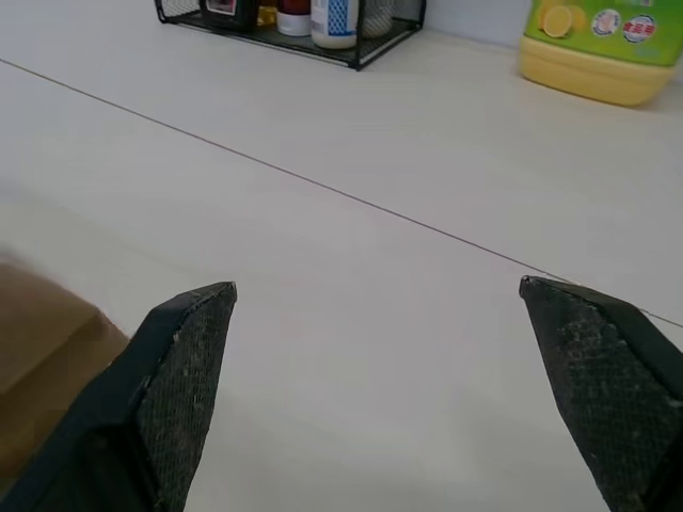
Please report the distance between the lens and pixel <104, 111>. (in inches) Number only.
15
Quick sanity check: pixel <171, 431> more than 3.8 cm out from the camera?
Yes
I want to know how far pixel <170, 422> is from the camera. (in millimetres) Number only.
66
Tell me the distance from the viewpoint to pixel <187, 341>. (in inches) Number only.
3
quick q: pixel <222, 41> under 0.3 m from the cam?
No
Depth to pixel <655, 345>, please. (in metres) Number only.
0.07
